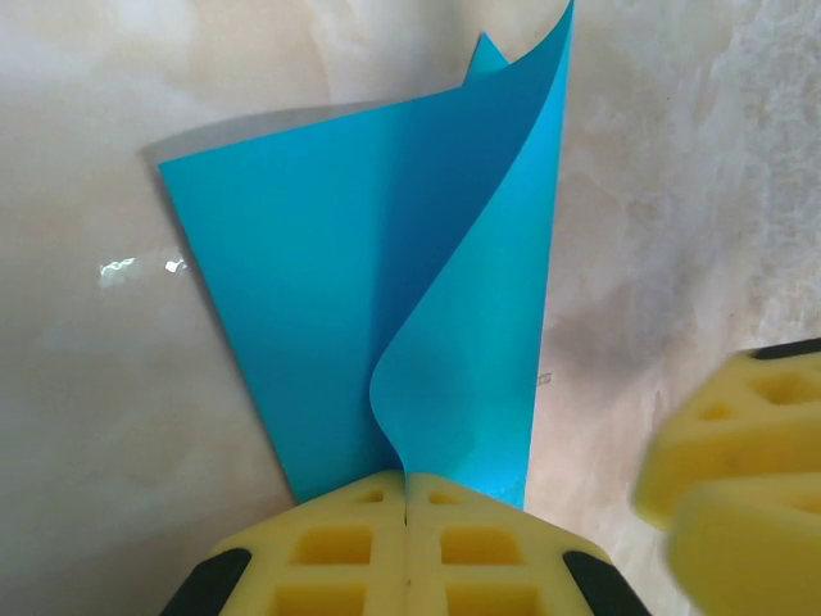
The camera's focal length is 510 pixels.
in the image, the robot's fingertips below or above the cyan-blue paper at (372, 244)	below
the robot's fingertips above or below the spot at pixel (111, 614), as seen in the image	above
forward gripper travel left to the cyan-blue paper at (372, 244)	1.0cm
